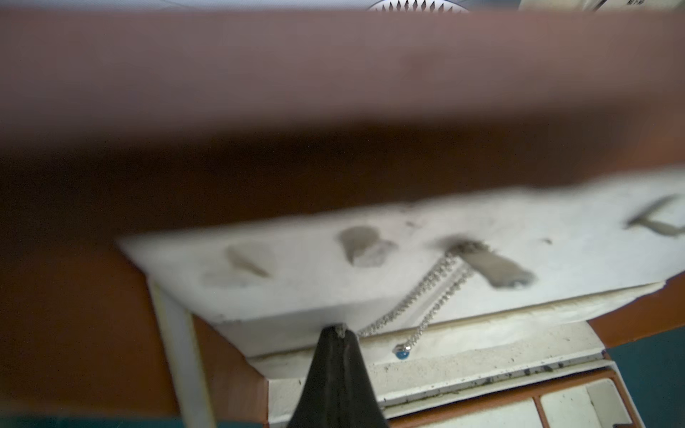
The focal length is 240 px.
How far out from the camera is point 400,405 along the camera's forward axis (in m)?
0.14

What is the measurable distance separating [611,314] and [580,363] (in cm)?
3.6

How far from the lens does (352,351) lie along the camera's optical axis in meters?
0.08

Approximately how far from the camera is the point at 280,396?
0.14 meters

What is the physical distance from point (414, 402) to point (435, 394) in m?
0.01

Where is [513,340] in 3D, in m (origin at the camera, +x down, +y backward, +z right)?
(0.079, -0.150, 0.110)

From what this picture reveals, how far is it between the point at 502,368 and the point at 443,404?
0.142ft

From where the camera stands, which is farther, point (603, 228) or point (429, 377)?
point (429, 377)

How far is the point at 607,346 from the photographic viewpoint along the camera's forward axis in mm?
156

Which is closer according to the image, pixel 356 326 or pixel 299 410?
pixel 299 410

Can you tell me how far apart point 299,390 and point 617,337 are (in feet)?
0.66

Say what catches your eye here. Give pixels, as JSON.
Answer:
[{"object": "jewelry chain", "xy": [411, 294]}, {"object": "lid hook", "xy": [497, 269]}]

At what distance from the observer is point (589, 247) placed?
76mm

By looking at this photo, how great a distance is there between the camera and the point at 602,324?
157 mm

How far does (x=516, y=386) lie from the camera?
14.7 centimetres

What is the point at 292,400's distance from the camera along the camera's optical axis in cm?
13.6

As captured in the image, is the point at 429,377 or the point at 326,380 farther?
the point at 429,377

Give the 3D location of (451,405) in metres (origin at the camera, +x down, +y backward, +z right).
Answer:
(0.108, -0.138, 0.065)
